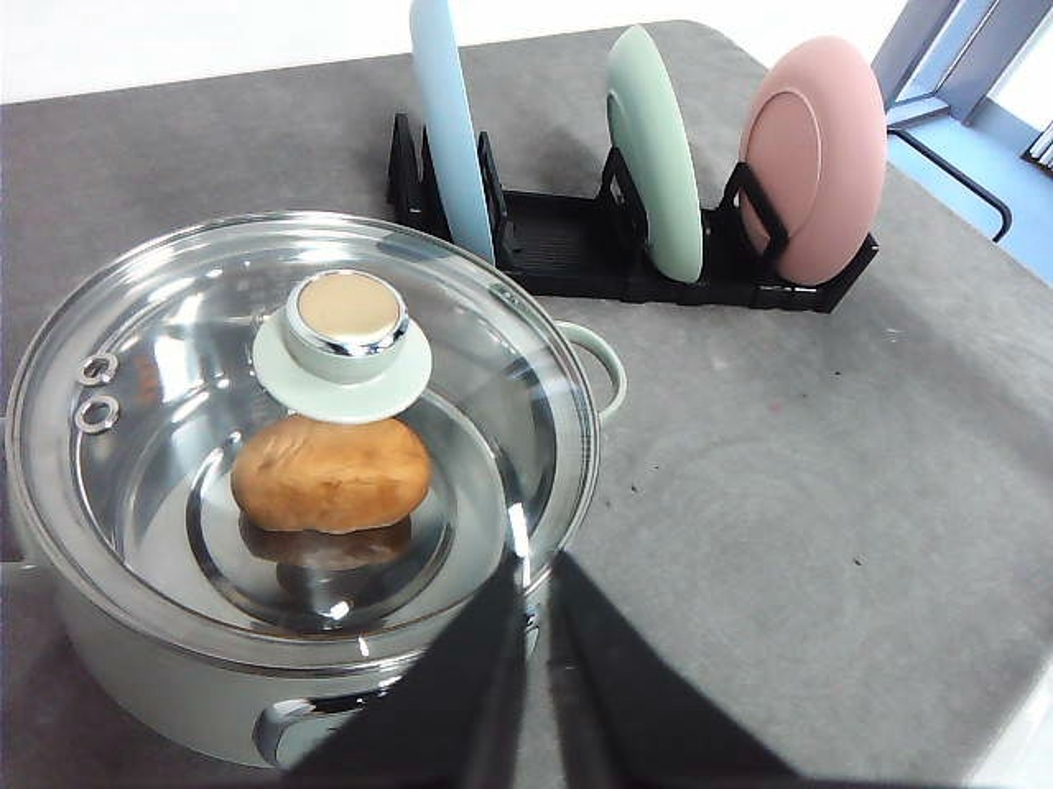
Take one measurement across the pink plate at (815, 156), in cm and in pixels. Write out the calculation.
Real size ~ 19.4 cm
Edge pixels: (812, 38), (812, 285)
Size in the image = 285 - 38 = 247 px
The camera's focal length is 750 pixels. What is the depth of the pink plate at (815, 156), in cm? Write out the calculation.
Depth = focal length * real size / size in the image = 750 * 19.4 / 247 = 58.9 cm
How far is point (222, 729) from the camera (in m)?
0.294
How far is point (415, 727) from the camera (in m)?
0.066
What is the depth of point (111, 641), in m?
0.277
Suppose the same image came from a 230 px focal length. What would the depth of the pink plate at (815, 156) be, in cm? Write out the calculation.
Depth = focal length * real size / size in the image = 230 * 19.4 / 247 = 18.1 cm
